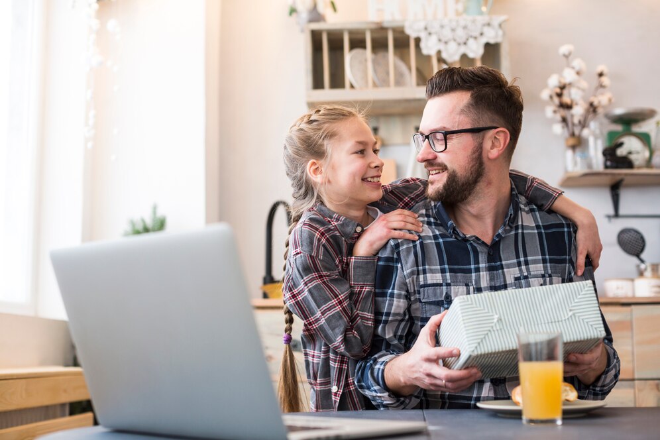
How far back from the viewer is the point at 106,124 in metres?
3.09

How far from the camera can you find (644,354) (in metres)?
2.58

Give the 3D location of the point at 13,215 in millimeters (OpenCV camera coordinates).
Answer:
(-1215, -19, 2682)

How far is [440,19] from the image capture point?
10.0ft

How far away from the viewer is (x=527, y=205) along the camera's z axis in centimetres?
164

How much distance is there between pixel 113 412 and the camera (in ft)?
2.66

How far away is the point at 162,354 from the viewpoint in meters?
0.72

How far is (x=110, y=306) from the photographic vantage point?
743 millimetres

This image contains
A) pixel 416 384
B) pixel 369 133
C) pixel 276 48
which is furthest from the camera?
pixel 276 48

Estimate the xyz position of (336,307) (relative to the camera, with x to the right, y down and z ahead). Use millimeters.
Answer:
(13, 176, 1410)

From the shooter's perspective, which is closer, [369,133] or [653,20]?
[369,133]

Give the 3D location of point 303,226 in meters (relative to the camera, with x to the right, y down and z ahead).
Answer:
(-0.06, 0.01, 1.55)

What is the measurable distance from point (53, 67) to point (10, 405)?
151 cm

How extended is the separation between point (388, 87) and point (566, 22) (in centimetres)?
100

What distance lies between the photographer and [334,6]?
319 centimetres

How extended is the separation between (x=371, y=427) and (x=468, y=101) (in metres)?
1.09

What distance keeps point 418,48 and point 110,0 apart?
4.68 ft

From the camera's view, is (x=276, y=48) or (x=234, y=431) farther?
(x=276, y=48)

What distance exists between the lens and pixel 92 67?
9.03 feet

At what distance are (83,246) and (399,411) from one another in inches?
21.2

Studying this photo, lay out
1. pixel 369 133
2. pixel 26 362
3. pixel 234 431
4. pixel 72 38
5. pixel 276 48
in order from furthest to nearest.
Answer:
pixel 276 48 > pixel 72 38 > pixel 26 362 > pixel 369 133 > pixel 234 431

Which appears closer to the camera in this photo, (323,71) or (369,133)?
(369,133)

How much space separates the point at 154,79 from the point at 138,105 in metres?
0.14
